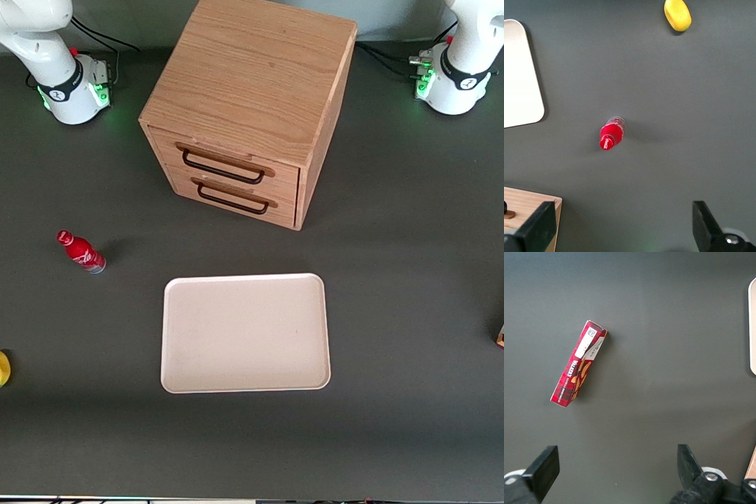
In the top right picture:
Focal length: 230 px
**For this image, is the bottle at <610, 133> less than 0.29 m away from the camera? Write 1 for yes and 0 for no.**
0

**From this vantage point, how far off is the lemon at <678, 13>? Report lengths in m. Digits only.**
0.533

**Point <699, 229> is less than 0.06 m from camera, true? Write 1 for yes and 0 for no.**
0

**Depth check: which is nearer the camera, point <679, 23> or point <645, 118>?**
point <679, 23>

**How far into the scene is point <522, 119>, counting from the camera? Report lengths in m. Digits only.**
0.637

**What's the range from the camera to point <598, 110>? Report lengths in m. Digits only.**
0.626

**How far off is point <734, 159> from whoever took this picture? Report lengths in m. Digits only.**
0.633

